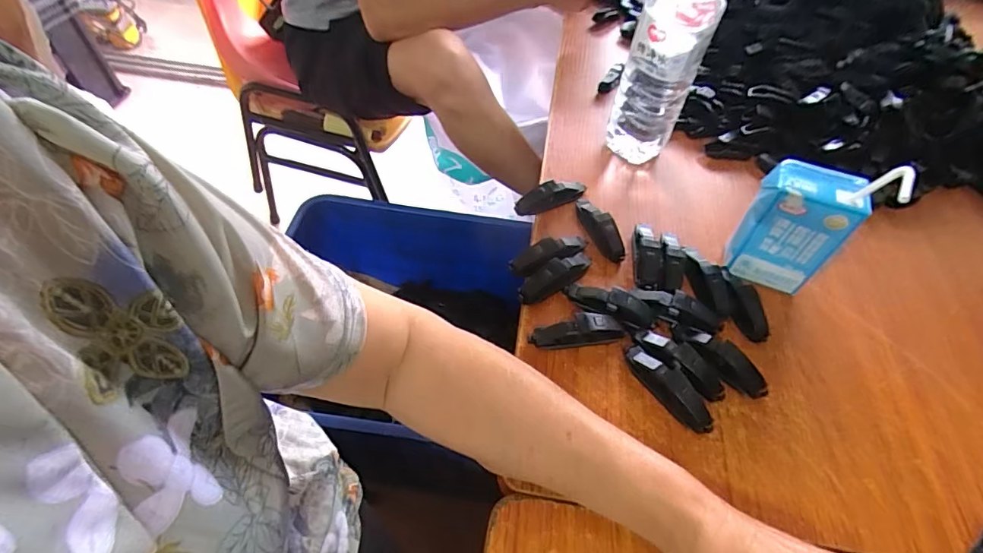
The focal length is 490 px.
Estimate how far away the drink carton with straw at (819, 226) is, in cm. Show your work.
Edge pixels: (761, 286), (908, 165)
Actual size: about 15.6 cm
Apparent size = sqrt((908 - 761)^2 + (286 - 165)^2) = 190 px
Depth = focal length * actual size / apparent size = 490 * 15.6 / 190 = 40.2 cm
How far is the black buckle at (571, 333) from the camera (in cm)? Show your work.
Edge pixels: (528, 340), (623, 327)
Actual size: about 7.6 cm
Apparent size = sqrt((623 - 528)^2 + (340 - 327)^2) = 96 px
Depth = focal length * actual size / apparent size = 490 * 7.6 / 96 = 38.8 cm
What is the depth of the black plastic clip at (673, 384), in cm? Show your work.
Edge pixels: (631, 345), (710, 430)
Actual size: about 8.7 cm
Apparent size = sqrt((710 - 631)^2 + (430 - 345)^2) = 116 px
Depth = focal length * actual size / apparent size = 490 * 8.7 / 116 = 36.8 cm
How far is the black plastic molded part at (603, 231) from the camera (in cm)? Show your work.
Edge pixels: (579, 199), (623, 260)
Actual size: about 6.9 cm
Apparent size = sqrt((623 - 579)^2 + (260 - 199)^2) = 75 px
Depth = focal length * actual size / apparent size = 490 * 6.9 / 75 = 45.1 cm
